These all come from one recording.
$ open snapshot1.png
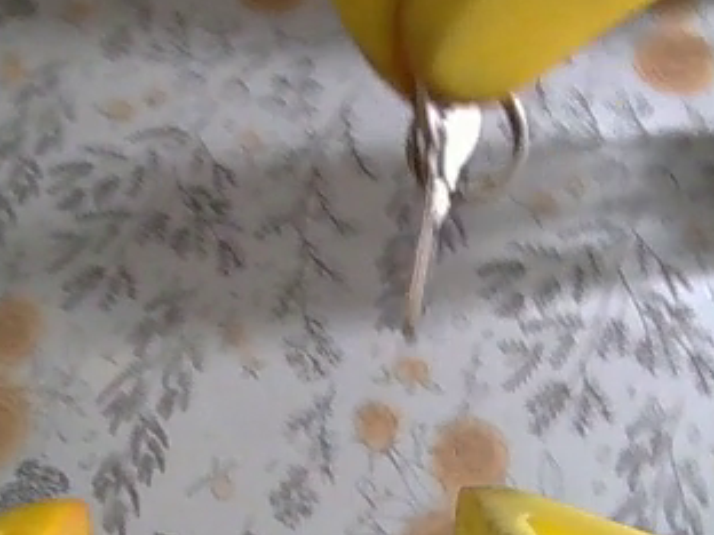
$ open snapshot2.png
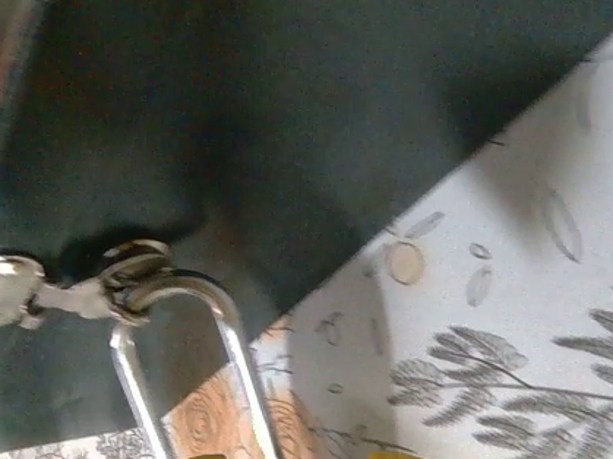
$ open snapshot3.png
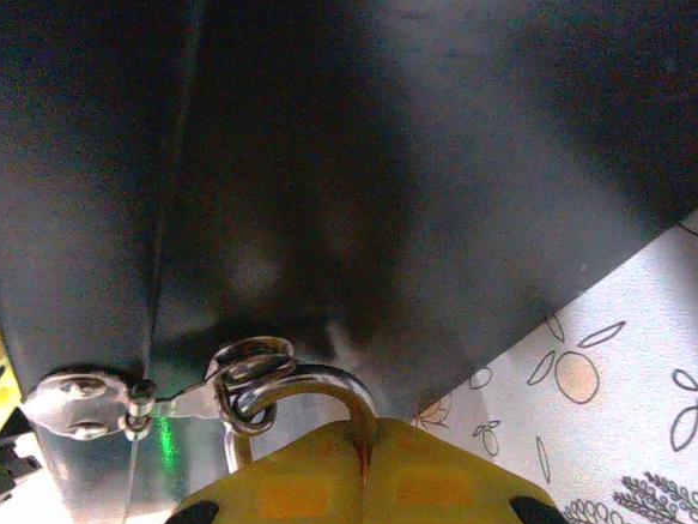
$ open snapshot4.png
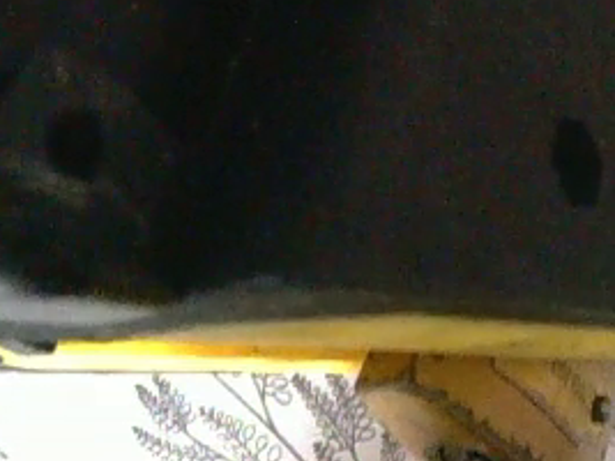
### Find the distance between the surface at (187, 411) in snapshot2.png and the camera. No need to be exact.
Close to 19 cm.

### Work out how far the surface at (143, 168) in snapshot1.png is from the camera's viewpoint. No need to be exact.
I'd estimate 41 cm.

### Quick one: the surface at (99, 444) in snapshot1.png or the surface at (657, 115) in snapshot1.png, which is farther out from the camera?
It's the surface at (657, 115) in snapshot1.png.

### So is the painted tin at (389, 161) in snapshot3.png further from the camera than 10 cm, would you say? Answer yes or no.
no

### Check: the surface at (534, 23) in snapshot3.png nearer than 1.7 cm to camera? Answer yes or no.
no

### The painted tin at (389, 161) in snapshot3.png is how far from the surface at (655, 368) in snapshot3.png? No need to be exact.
About 6 cm, straight-line.

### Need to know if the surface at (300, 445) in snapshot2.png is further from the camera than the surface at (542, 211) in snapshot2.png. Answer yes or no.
yes

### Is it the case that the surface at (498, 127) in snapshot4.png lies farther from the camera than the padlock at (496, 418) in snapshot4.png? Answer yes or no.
no

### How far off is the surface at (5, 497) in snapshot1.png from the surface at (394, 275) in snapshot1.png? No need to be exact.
Roughly 18 cm in a straight line.

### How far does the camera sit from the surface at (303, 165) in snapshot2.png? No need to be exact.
I'd estimate 10 cm.

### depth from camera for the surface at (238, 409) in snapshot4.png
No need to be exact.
It's 17 cm away.

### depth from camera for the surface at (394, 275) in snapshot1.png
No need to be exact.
Roughly 39 cm from the viewpoint.

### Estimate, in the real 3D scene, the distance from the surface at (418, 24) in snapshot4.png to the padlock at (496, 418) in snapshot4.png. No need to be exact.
It comes to 5 cm.

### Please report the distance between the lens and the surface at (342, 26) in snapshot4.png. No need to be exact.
I'd estimate 5 cm.

